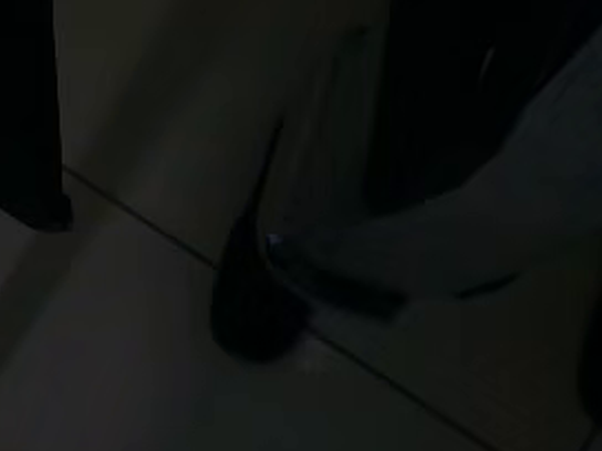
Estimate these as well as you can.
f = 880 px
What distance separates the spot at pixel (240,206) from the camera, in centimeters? 65
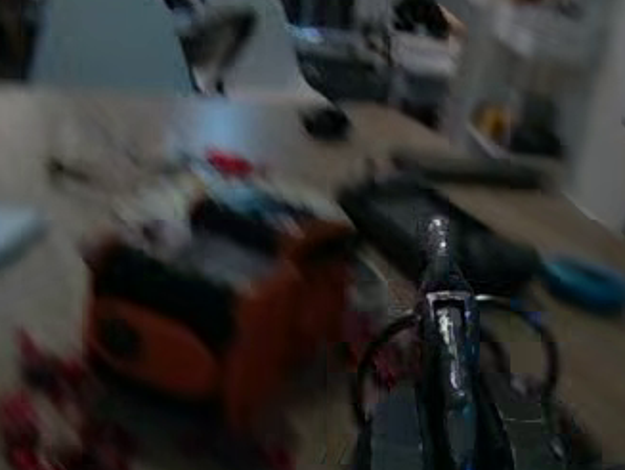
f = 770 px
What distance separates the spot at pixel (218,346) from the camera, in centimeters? 36
